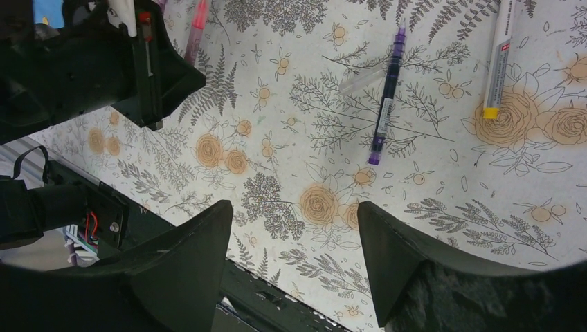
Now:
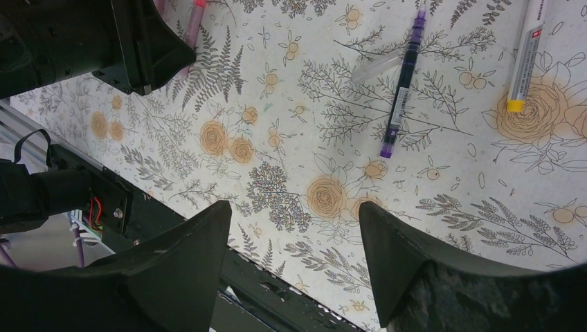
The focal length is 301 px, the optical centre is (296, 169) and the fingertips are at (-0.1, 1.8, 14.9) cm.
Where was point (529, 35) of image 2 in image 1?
[499, 49]
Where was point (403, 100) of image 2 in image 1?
[388, 110]
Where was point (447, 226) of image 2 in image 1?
[434, 229]
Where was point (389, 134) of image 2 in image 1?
[376, 142]
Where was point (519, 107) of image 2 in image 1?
[494, 114]
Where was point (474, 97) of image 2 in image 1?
[453, 106]
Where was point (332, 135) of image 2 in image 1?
[323, 145]
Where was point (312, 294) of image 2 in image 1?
[307, 301]
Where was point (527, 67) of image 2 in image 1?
[498, 77]
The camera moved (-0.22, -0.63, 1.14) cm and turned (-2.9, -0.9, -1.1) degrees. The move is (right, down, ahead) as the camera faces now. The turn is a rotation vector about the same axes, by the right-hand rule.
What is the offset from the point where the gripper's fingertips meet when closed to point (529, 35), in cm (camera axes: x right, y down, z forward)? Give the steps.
In image 1: (499, 49)
Lens distortion: small
Corrected for the turn = (499, 49) rotated by (2.9, 0.9, 1.1) degrees = (513, 34)
Shift in x = 513 − 529 = -16 px
Pixels from centre = 513 − 296 = 217 px
Depth = (focal length × move right − pixels from centre × move ahead) / shift = (301 × (-0.22) − 217 × 1.14) / (-16) = (-66.22 − 247.38) / (-16) = -313.6 / (-16) = 19.6 cm
Right of the camera ≈ 15.4 cm
Down from the camera ≈ -8.9 cm
From the fingertips = (right, down, depth) − fingertips = (15.4, -8.9, 19.6) − (-0.1, 1.8, 14.9) = (15.5, -10.7, 4.7) cm
Between the fingers? no
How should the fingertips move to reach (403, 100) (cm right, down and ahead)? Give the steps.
In image 1: (388, 110)
Lens distortion: small
Corrected for the turn = (388, 110) rotated by (2.9, 0.9, 1.1) degrees = (396, 96)
Shift in x = 396 − 403 = -7 px, too small to triangulate
Depth by eye ≈ 23.8 cm
Right of the camera = (x − centre x) × depth / focal length = (403 − 296) × 23.8 / 301 = 8.5 cm
Down from the camera = (y − centre y) × depth / focal length = (100 − 169) × 23.8 / 301 = -5.5 cm
From the fingertips = (right, down, depth) − fingertips = (8.5, -5.5, 23.8) − (-0.1, 1.8, 14.9) = (8.6, -7.3, 8.9) cm
Between the fingers? no
